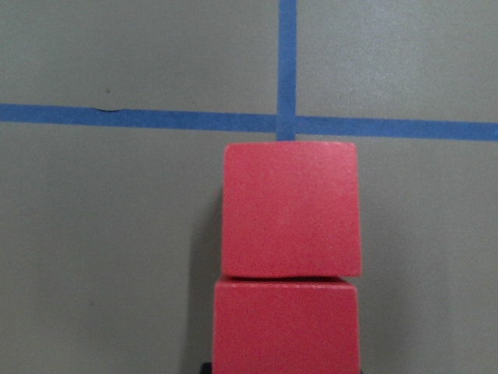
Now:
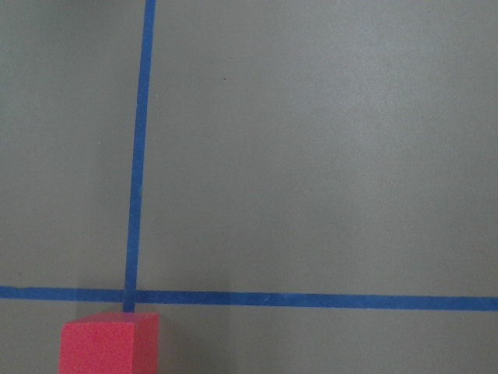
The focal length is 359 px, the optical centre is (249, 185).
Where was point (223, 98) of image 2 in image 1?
out of view
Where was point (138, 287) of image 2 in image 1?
[298, 114]
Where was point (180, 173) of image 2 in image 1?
out of view
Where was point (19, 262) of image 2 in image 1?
[104, 76]
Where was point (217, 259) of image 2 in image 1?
[417, 77]
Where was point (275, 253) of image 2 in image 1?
out of view
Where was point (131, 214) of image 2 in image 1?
[281, 12]
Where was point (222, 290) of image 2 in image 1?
[427, 119]
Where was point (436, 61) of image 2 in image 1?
out of view
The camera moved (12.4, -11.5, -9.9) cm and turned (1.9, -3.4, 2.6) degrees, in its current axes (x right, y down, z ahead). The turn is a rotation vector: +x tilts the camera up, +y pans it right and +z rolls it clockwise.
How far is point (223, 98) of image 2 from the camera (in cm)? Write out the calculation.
Match in image 1: out of view, so can't triangulate
Depth ~ 31.4 cm
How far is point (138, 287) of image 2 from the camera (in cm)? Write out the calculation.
Match in image 1: (298, 114)
Lens distortion: small
With the camera's turn undone = (298, 114) rotated by (-1.9, 3.4, -2.6) degrees = (316, 123)
Disparity in x = 316 - 138 = 178 px
Pixels from centre = 316 - 249 = 67 px
Depth = (focal length * move right - pixels from centre * move ahead) / disparity = (359 * 12.4 - 67 * (-9.9)) / 178 = (4451.6 - (-663.3)) / 178 = 5114.9 / 178 = 28.7 cm
